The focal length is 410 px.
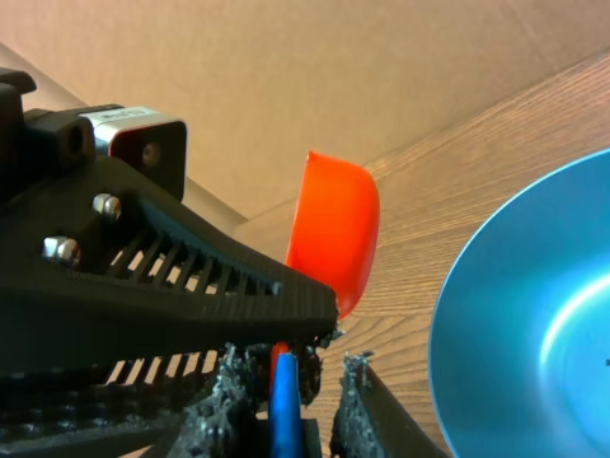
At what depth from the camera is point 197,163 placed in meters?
0.774

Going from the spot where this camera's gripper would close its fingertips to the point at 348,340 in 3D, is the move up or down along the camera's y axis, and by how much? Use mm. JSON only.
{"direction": "down", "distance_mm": 81}

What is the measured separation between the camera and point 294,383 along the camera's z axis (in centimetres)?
8.5

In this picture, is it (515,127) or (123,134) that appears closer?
(123,134)

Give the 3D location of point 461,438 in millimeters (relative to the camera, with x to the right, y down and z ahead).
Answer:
(71, 94, 185)

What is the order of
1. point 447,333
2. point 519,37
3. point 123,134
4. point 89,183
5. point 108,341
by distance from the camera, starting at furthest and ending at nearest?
point 519,37, point 447,333, point 123,134, point 89,183, point 108,341

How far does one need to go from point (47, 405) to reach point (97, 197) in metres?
0.047

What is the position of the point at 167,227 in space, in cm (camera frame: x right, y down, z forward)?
(-3.4, 0.0, 10.3)

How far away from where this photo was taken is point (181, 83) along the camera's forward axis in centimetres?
61.1

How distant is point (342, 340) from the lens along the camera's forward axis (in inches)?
17.16

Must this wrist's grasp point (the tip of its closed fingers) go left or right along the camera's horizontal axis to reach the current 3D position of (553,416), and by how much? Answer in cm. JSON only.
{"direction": "right", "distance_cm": 12.5}

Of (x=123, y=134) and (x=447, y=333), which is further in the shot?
(x=447, y=333)

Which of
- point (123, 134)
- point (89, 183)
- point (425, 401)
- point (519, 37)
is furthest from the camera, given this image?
point (519, 37)

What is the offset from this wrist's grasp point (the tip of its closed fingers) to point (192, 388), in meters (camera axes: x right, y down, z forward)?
(-0.027, 0.003, 0.003)

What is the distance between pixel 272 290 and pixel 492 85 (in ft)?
1.416

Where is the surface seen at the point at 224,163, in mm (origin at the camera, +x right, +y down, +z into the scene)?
(-145, -118, 743)

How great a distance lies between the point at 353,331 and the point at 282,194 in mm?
380

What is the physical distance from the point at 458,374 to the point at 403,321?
6.88 inches

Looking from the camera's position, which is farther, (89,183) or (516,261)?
(516,261)

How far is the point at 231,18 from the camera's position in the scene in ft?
1.594

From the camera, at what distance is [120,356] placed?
79 mm

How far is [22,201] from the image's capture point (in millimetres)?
87

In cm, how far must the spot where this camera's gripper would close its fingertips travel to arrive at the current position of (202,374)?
2.5

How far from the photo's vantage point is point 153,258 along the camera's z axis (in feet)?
0.315

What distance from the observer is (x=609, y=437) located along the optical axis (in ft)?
0.607

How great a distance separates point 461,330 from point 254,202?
2.079 feet

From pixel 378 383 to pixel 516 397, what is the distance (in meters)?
0.174
